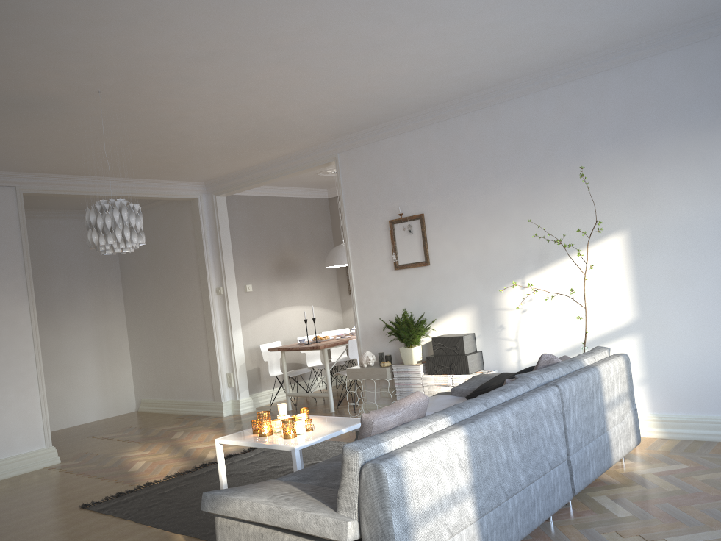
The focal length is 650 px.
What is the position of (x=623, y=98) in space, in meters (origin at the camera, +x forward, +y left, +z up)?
(4.68, -1.88, 1.23)

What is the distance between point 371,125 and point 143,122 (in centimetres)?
202

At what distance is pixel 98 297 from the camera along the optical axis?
8.79 m

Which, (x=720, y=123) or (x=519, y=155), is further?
(x=519, y=155)

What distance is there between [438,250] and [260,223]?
11.1 feet

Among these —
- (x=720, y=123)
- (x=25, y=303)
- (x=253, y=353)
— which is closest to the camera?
(x=720, y=123)

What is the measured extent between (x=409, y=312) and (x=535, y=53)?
2522mm

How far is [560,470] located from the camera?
129 inches

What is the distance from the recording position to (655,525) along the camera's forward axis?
3134mm

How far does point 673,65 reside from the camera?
446cm

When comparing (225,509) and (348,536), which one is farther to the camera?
(225,509)

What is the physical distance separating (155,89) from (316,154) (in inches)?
96.4

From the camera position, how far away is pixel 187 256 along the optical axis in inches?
316

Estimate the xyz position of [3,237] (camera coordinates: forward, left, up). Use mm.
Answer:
(6092, 3330, 304)

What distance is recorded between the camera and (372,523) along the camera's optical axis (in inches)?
91.3

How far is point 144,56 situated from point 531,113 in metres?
2.93

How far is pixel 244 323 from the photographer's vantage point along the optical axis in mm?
8104

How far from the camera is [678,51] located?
14.5ft

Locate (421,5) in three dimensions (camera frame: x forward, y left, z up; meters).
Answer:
(3.54, -0.33, 1.43)

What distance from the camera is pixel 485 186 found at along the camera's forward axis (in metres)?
5.44

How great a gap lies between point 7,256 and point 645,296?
5.54 metres

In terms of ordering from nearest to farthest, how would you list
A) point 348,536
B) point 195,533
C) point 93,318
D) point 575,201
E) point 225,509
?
point 348,536, point 225,509, point 195,533, point 575,201, point 93,318

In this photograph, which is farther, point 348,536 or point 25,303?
point 25,303
